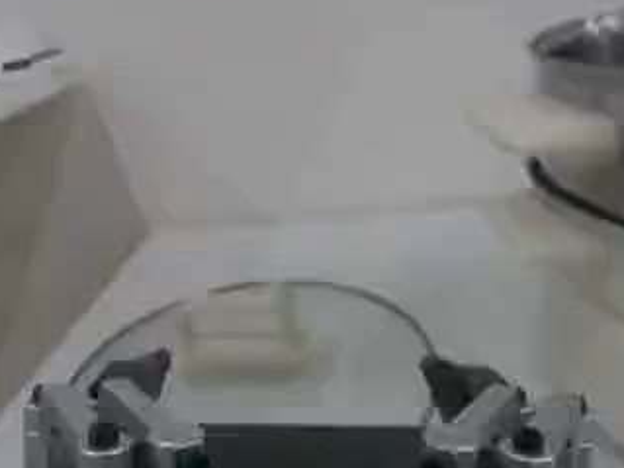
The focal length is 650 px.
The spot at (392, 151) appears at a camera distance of 29in.
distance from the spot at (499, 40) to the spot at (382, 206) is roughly 9in
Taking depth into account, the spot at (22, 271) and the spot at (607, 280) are 30in apart.
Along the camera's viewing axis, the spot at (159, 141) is 30in out.
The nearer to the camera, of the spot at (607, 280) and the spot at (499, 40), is the spot at (607, 280).
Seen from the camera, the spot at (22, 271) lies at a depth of 34in.
